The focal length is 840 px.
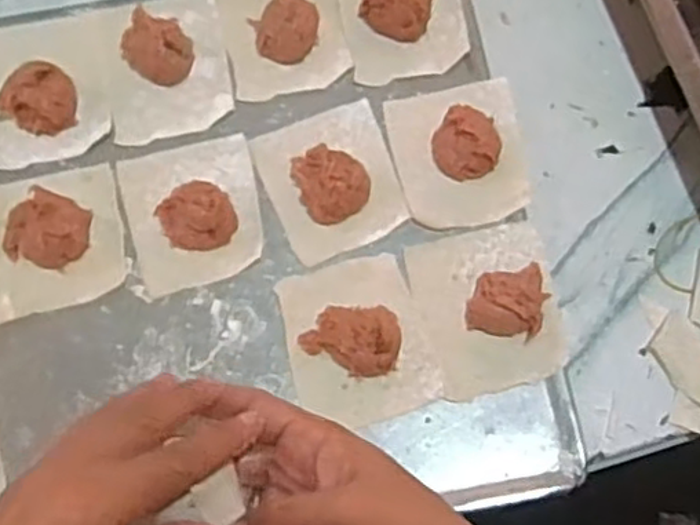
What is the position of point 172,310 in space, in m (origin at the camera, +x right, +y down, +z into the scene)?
(-0.096, 0.027, 0.462)

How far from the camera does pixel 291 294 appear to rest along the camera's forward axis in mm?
454

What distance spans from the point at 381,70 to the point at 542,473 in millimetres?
246

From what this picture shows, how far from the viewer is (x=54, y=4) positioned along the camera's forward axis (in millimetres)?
527

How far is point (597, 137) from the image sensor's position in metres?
0.481

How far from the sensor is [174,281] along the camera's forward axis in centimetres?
46.6

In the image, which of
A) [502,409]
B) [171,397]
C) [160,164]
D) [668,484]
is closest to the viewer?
[171,397]

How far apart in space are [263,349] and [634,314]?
0.201 meters

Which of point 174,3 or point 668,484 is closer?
point 174,3

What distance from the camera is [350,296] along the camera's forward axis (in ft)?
1.492

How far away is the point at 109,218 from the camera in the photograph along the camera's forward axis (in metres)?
0.476

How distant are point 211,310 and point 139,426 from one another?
129 mm

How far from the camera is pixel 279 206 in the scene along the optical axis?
1.550 feet

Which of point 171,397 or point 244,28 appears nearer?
point 171,397

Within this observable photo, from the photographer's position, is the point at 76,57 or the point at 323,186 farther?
the point at 76,57

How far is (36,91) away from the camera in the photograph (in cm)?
49.0

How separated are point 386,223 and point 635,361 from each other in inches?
6.06

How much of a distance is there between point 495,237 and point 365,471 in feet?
0.559

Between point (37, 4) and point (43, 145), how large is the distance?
9.7cm

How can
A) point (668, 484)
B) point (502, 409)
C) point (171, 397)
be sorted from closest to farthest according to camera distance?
point (171, 397) → point (502, 409) → point (668, 484)

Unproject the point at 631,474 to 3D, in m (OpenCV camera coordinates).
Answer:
(0.368, 0.278, 1.065)

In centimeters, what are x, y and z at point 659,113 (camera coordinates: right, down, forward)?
(17.9, -8.5, 48.4)

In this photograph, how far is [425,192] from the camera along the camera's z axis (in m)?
0.470
